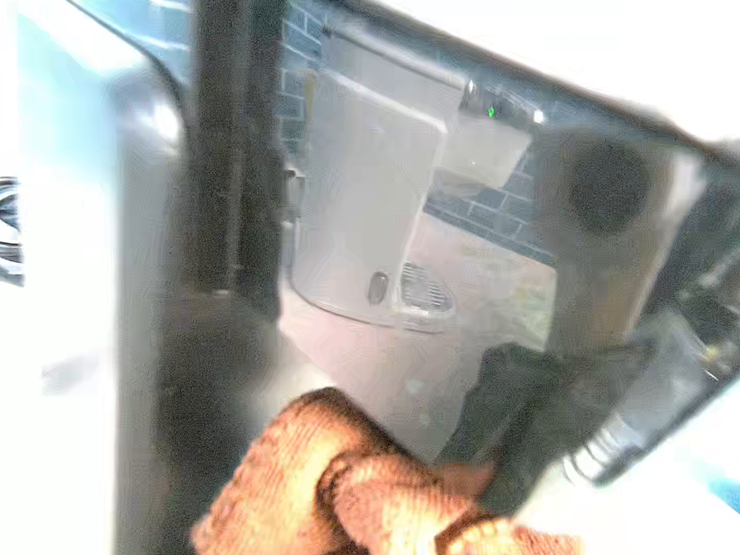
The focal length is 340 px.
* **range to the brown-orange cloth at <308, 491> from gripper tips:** 0.036 meters
